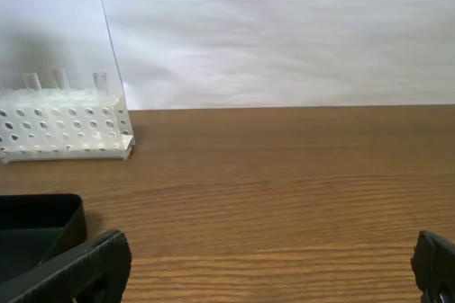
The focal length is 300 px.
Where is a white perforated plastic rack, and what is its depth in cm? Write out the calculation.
Location: (49, 124)
Edge pixels: (57, 89), (59, 158)
Span in the image = sqrt((59 - 57)^2 + (158 - 89)^2) = 69 px
Physical span ≈ 10.2 cm
Distance = focal length * physical span / span in the image = 300 * 10.2 / 69 = 44.3 cm
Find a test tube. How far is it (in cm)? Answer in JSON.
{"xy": [59, 73], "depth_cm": 54.8}
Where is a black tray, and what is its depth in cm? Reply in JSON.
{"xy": [34, 223], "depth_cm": 31.9}
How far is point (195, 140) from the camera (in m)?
0.51
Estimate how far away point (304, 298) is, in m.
0.27
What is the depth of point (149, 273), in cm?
28.3
